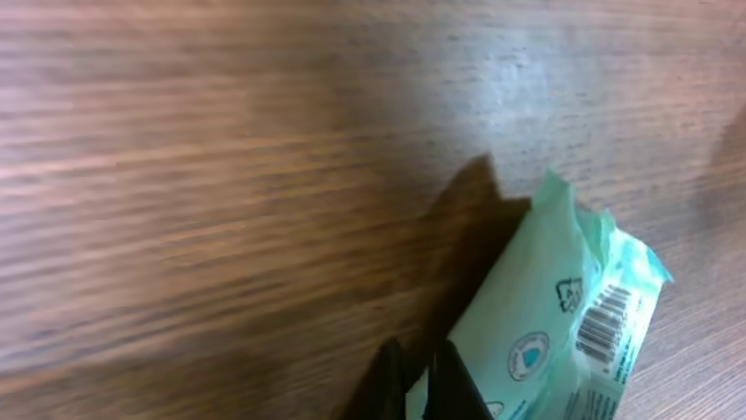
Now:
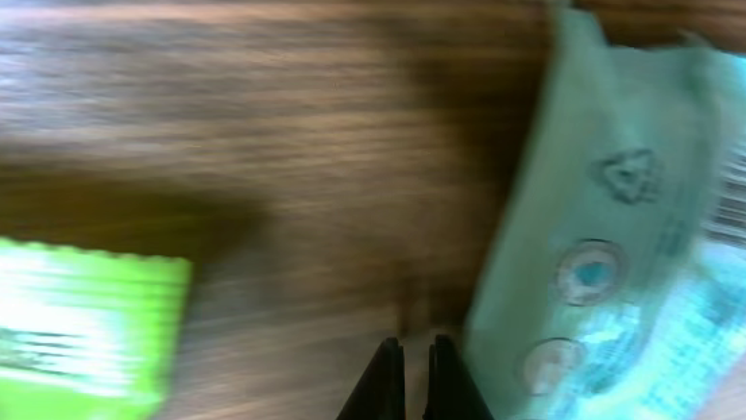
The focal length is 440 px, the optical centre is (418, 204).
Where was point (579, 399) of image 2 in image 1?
out of view
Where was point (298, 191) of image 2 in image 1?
[280, 414]
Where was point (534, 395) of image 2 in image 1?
out of view
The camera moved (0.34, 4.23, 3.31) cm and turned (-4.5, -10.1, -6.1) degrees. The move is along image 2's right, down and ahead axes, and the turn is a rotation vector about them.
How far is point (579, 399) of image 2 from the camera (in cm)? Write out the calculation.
Match in image 1: out of view, so can't triangulate
Estimated depth ≈ 8.9 cm
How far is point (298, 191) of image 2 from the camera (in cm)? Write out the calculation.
Match in image 1: (280, 414)
Lens distortion: small
Corrected for the turn = (280, 414) rotated by (4.5, 10.1, 6.1) degrees = (346, 355)
Parallax in y = 355 - 191 = 164 px
Pixels from centre = 355 - 204 = 151 px
Depth = (focal length * move down - pixels from centre * move ahead) / parallax = (440 * 4.23 - 151 * 3.31) / 164 = (1861.2 - 499.81) / 164 = 1361.39 / 164 = 8.3 cm
